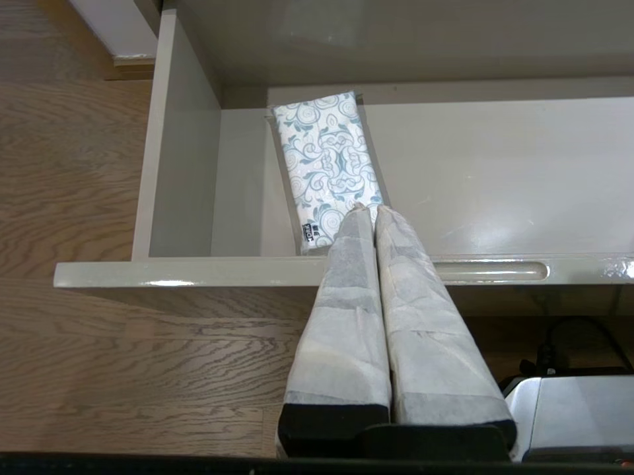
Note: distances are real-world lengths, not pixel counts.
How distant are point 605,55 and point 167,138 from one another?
0.504 m

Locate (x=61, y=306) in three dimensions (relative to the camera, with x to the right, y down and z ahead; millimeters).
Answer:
(-550, 149, 949)

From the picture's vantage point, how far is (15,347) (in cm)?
93.9

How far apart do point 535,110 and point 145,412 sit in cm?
86.7

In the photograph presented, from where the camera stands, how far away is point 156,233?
38.5cm

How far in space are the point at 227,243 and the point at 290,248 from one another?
0.254 feet

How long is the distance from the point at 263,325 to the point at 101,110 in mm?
679

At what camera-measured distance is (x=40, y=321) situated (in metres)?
0.946

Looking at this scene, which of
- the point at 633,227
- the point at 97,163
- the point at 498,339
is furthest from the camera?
the point at 97,163

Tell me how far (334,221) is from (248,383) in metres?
0.516

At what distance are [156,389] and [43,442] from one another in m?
0.246

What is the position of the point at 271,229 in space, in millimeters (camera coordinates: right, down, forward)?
(-55, -9, 524)

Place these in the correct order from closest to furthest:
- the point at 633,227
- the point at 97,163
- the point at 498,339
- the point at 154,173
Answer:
1. the point at 154,173
2. the point at 633,227
3. the point at 498,339
4. the point at 97,163

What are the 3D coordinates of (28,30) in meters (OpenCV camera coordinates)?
(-0.774, -0.556, 1.192)

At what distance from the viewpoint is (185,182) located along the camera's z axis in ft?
1.482

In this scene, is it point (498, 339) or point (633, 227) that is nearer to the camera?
point (633, 227)

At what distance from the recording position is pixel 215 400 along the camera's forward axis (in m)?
0.858

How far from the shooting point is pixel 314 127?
1.695 feet

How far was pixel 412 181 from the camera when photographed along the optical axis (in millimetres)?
526

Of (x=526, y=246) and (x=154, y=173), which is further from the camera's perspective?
(x=526, y=246)

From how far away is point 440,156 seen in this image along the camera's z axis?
0.531m

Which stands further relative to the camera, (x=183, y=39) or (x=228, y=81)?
(x=228, y=81)

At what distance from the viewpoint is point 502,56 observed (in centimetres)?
50.7
